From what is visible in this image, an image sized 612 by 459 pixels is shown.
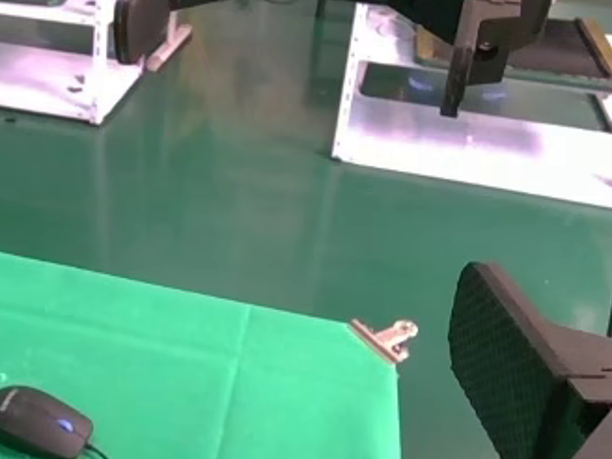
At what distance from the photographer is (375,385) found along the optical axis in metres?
0.88

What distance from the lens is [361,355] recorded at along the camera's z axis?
92.1cm

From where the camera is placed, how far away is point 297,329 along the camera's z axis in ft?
3.08

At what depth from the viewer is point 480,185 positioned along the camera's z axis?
2647mm

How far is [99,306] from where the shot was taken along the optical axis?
91.0 centimetres

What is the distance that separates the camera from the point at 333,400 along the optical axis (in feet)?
2.79

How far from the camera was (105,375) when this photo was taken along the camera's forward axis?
813 millimetres

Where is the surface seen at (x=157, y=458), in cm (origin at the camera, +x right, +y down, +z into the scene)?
(-13.8, 21.2, 73.8)

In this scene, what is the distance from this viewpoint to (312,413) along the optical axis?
0.83 meters

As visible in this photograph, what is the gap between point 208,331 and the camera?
0.91 metres

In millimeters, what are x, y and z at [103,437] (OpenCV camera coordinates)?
(-191, 197, 745)

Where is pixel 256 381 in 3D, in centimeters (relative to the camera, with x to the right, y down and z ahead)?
(-5.4, 15.8, 84.9)
